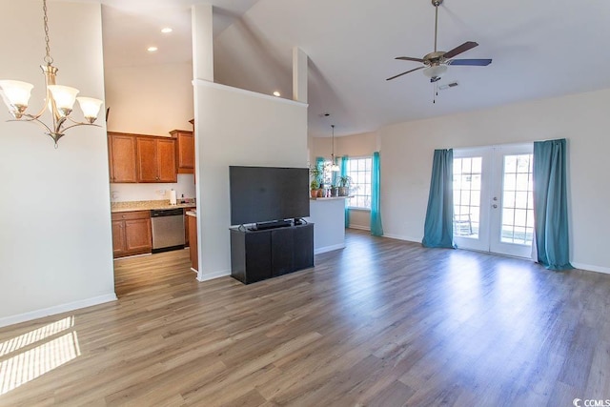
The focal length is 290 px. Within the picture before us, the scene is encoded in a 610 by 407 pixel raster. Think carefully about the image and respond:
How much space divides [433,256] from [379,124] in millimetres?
3629

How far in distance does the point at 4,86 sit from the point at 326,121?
22.1 feet

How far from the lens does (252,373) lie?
2.30m

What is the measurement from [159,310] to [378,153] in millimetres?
6358

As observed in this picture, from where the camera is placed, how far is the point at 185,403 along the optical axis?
198 cm

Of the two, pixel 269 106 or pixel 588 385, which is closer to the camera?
pixel 588 385

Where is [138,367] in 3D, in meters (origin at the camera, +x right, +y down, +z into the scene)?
(-1.34, 1.32, 2.37)

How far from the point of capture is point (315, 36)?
4.79 meters

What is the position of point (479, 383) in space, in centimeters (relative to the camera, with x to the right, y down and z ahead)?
(130, 134, 218)

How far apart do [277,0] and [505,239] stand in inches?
230

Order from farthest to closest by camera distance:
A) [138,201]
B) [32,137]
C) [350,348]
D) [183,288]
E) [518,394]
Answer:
[138,201], [183,288], [32,137], [350,348], [518,394]

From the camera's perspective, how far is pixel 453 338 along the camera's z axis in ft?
9.14

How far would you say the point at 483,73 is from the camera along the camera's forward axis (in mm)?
4715

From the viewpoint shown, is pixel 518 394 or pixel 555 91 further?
pixel 555 91

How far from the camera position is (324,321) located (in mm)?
3117

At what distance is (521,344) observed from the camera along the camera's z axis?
2684 mm

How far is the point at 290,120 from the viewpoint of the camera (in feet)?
17.1

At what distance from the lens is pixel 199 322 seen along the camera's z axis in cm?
310

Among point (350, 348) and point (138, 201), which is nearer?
point (350, 348)

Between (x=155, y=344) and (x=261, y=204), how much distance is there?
2339 mm

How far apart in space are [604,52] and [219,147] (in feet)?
17.6

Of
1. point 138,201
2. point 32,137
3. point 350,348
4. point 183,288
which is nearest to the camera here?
point 350,348

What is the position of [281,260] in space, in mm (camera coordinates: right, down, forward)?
(-367, 898, 4613)
